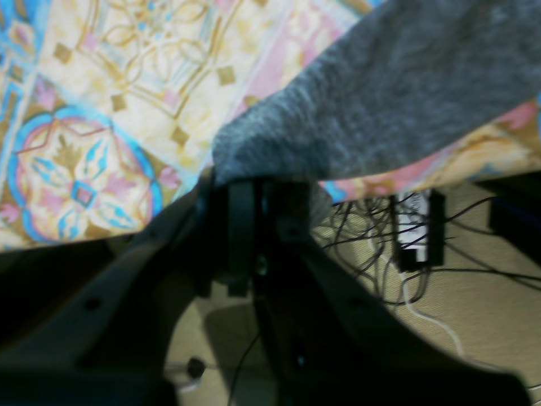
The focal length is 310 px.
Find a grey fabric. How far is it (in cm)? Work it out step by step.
Position in the image: (439, 62)
Opposite edges: (362, 20), (436, 150)
Span in the image = √((436 - 362)² + (150 - 20)²) = 150 px
Actual span ≈ 5.6 cm
Depth = focal length × actual span / span in the image = 310 × 5.6 / 150 = 11.6 cm
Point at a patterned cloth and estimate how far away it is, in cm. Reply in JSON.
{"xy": [51, 103], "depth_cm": 15.0}
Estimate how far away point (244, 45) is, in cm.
12.8
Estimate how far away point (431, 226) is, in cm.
85.0
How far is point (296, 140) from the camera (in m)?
0.113
